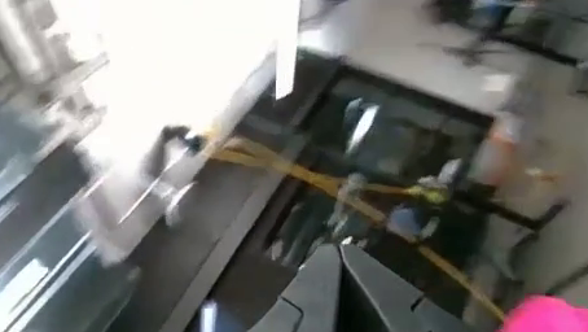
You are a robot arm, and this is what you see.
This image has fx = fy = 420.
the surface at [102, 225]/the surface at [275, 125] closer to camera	surface at [102, 225]
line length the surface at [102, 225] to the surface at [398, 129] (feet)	9.3
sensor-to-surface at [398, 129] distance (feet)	13.7
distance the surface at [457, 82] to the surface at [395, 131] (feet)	2.5
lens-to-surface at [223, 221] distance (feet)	13.3
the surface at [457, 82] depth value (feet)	13.5
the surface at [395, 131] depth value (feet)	13.7
